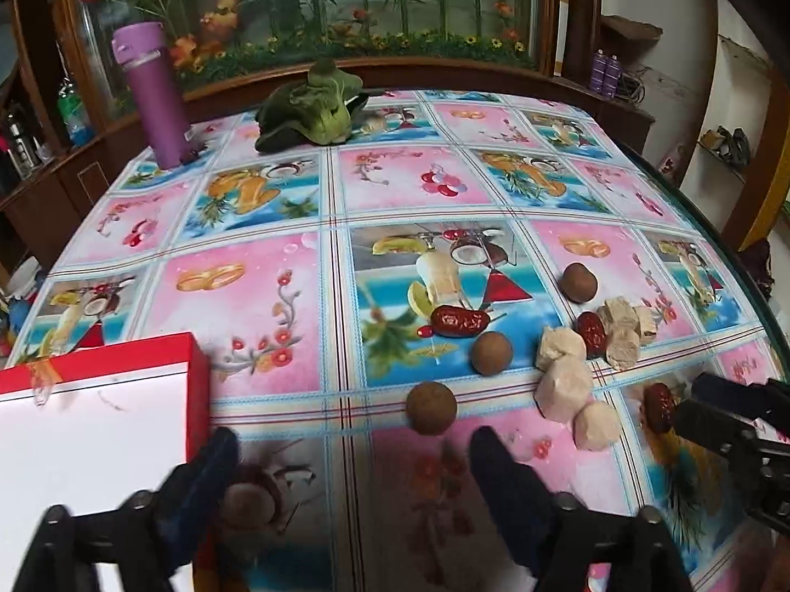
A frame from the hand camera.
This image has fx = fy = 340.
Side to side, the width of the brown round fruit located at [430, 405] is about 22mm.
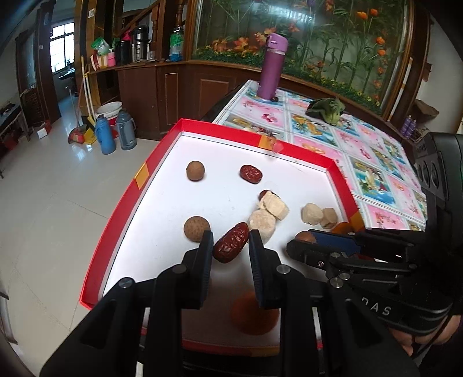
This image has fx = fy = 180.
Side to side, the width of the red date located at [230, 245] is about 15mm.
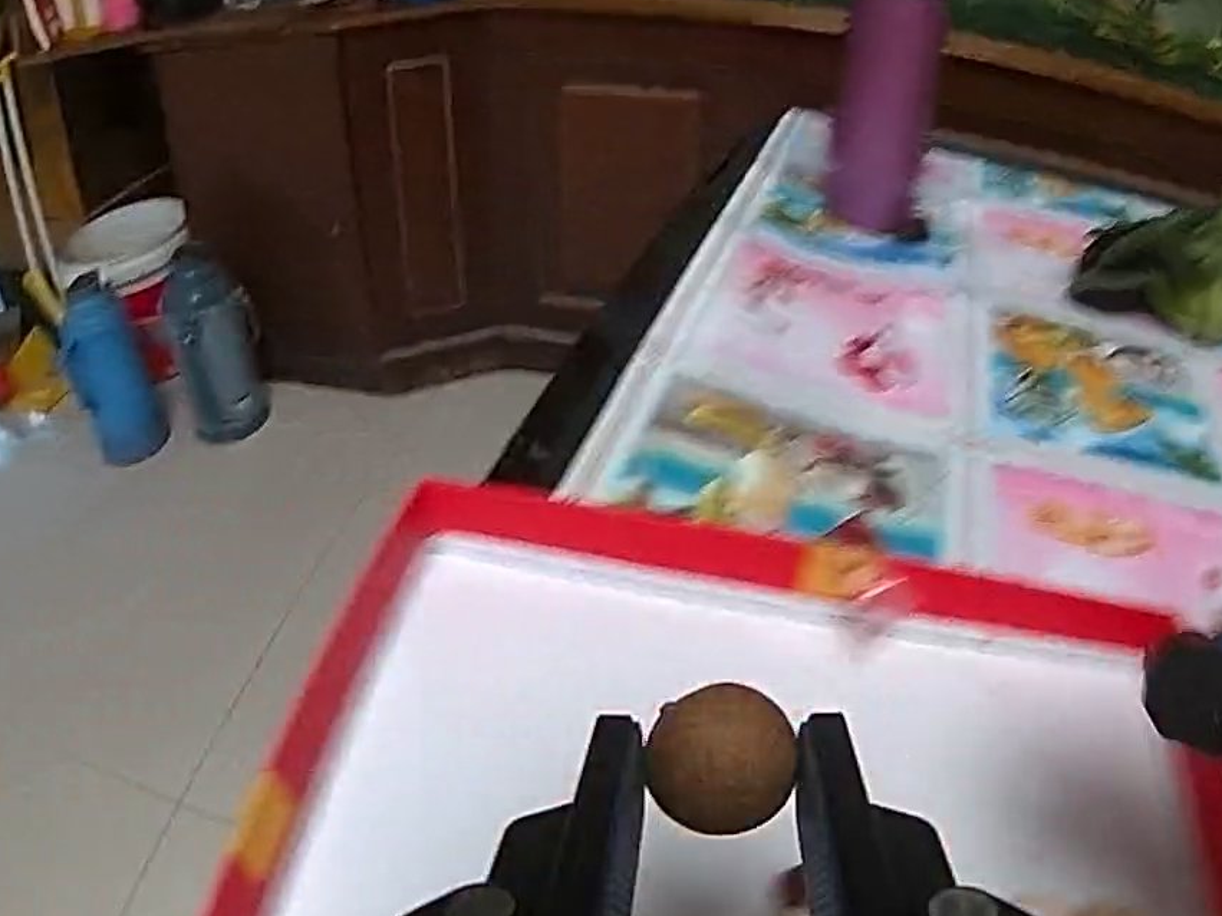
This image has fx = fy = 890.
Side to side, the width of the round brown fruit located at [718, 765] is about 19mm.
